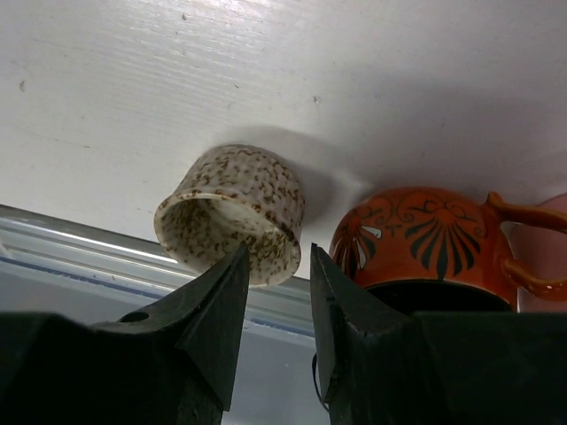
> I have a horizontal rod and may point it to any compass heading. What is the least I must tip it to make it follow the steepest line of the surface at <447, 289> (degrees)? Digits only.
3
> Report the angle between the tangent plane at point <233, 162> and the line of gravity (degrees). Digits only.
1
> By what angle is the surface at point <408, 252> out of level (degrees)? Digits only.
78
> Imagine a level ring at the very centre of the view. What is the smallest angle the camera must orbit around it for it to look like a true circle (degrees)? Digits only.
47
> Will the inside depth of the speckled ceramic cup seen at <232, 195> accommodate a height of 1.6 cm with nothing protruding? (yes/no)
Yes.
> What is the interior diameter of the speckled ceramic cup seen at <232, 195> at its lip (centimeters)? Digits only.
6.4
